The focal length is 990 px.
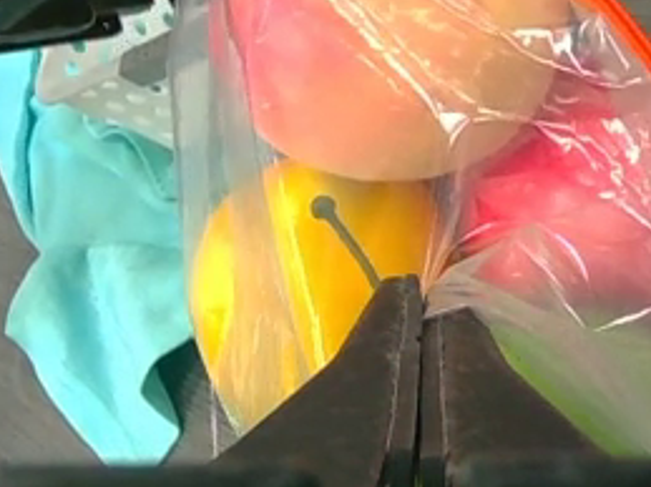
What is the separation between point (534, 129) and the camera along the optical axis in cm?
17.2

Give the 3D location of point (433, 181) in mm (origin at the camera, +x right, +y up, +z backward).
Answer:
(19, 11, -175)

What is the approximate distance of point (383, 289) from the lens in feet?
0.462

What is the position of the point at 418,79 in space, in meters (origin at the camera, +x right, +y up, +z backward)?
(0.017, 0.029, -0.174)

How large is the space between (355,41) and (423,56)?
1.3cm

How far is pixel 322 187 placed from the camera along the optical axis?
179 mm

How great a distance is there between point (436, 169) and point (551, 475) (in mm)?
142

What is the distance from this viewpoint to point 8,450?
55.4cm

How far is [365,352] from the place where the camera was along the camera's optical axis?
11.3 cm

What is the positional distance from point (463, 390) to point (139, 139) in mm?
445

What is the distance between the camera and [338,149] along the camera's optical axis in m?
0.178

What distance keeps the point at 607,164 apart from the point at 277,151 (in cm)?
6.0

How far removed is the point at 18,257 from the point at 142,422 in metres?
0.202

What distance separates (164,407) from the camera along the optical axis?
0.458m

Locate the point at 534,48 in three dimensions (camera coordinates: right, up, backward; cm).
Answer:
(3.7, 3.5, -17.2)

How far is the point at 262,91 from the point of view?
0.187m

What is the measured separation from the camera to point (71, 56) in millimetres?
466
